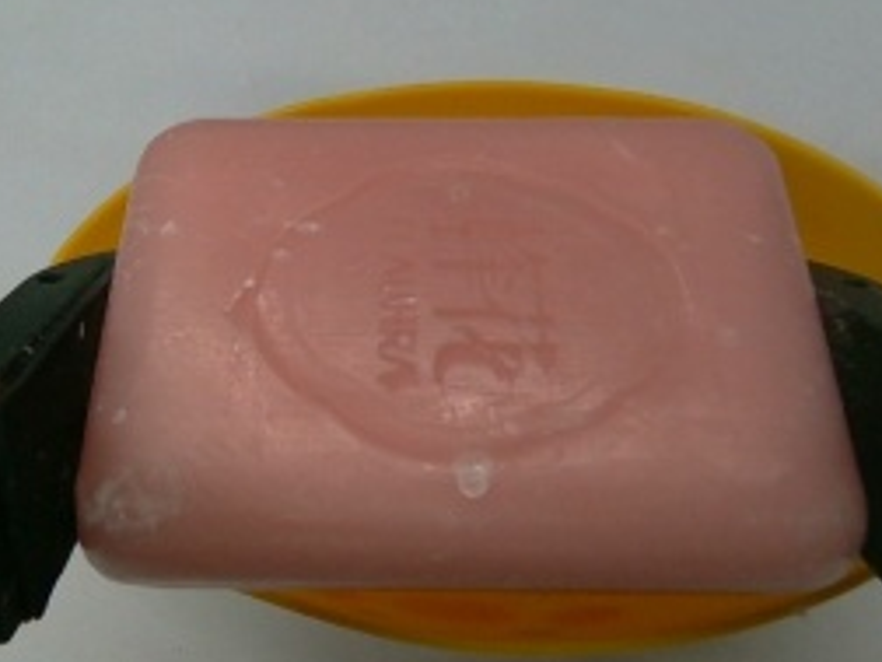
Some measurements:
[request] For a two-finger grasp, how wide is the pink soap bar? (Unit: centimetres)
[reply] 4.8
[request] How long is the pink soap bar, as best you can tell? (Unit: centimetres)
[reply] 7.2
